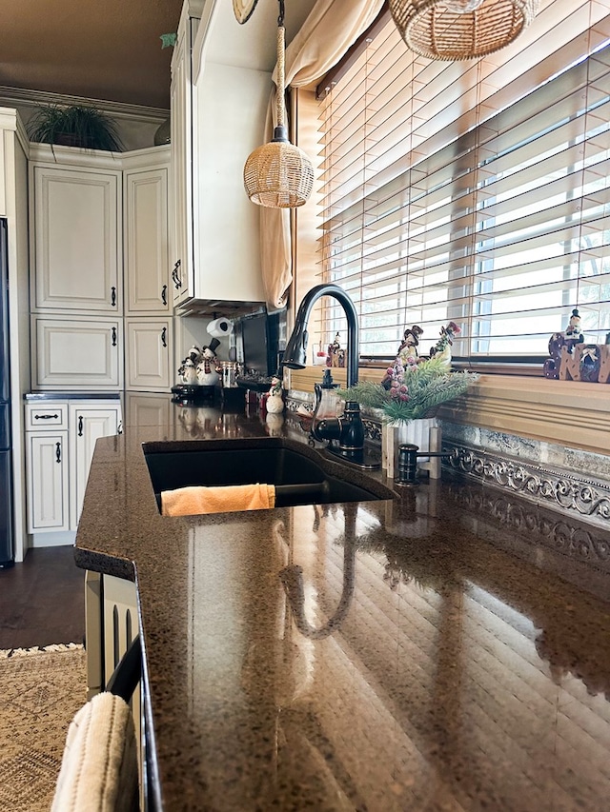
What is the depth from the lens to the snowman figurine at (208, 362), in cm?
329.1
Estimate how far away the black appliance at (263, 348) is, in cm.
276.0
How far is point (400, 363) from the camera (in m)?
1.196
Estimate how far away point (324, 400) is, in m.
1.634
